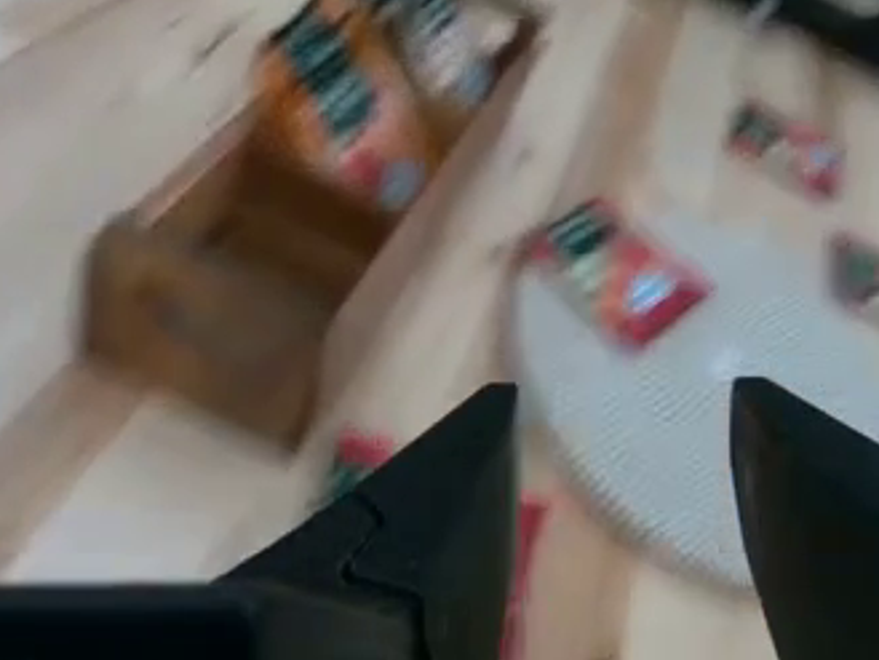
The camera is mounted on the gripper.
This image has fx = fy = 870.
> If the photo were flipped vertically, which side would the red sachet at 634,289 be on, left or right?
Right.
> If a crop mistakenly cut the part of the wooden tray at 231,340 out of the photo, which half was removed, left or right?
Left.
